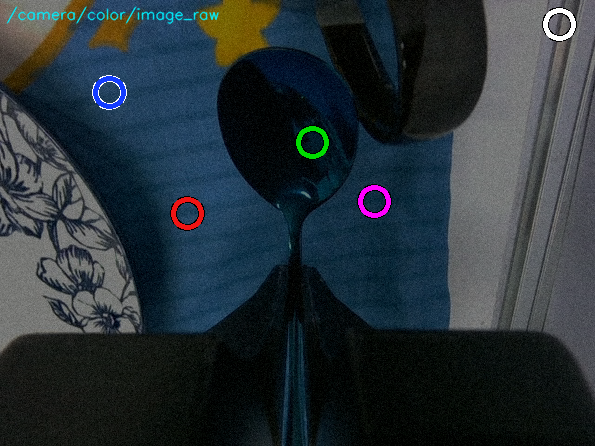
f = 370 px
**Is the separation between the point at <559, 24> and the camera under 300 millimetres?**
yes

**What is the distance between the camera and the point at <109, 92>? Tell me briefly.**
Roughly 122 millimetres from the viewpoint.

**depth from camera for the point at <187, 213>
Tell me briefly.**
Depth: 139 millimetres.

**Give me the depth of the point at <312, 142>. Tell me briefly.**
Estimated at 113 millimetres.

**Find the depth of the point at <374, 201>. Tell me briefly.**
Around 146 millimetres.

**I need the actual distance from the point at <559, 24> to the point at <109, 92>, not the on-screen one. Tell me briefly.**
Just about 169 millimetres.

